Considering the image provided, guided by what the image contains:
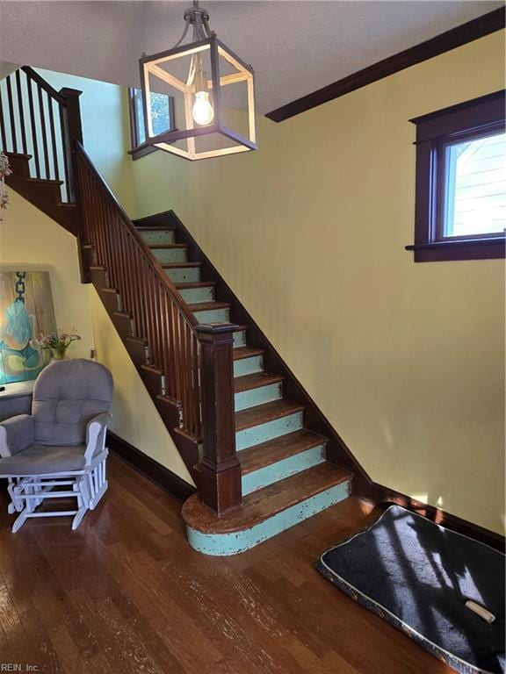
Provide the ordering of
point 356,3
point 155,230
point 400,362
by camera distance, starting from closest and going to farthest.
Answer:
point 356,3 < point 400,362 < point 155,230

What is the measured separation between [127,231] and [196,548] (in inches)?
86.9

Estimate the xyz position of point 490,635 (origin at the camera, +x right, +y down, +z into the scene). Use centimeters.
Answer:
(100, 125, 174)

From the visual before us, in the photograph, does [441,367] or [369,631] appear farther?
[441,367]

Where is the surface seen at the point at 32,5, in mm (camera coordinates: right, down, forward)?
(-923, -1390, 1735)

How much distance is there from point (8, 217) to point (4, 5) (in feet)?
6.79

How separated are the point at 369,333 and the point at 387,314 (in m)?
0.19

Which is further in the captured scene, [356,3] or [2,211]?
[2,211]

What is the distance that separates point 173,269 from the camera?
3990 mm

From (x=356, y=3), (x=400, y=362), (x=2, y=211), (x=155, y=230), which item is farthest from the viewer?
(x=155, y=230)

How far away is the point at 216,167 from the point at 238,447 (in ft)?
8.36

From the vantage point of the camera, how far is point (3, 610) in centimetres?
199

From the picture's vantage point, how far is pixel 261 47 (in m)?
2.12

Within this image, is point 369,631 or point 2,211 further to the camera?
point 2,211

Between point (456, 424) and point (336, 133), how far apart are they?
198 centimetres

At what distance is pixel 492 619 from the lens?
1.79m

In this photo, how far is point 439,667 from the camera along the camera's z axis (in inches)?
66.1

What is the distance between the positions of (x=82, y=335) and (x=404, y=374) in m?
2.86

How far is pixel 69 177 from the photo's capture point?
379cm

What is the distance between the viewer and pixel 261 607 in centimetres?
198

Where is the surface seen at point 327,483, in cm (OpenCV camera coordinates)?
(50, 100, 281)

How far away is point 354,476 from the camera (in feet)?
9.54

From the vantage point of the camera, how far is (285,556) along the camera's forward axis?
7.66 ft
